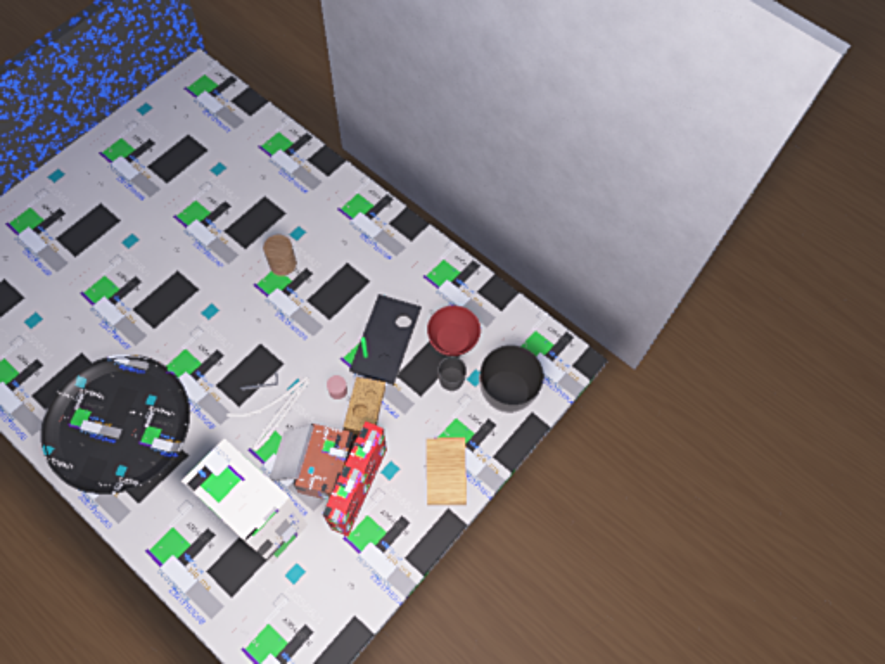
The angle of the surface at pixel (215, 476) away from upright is 90 deg.
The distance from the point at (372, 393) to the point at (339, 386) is 4.8 cm.
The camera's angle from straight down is 24 deg.
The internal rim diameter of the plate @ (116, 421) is 20.0 cm.
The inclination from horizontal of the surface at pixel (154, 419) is 0 deg.
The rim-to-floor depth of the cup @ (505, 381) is 6.7 cm.
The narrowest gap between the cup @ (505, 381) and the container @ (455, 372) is 2.0 cm.
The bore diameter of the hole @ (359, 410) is 2.2 cm.
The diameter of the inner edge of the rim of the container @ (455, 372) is 3.8 cm.
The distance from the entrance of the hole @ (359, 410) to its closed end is 1.7 cm.
